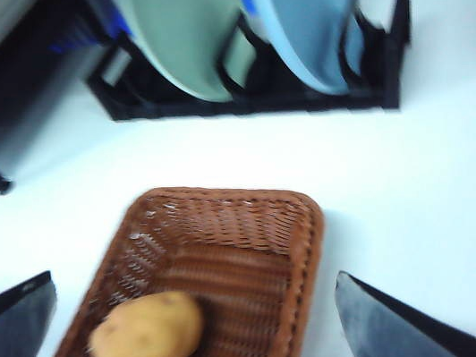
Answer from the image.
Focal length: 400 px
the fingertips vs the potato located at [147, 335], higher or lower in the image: higher
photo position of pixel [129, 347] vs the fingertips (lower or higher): lower
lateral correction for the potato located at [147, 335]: left
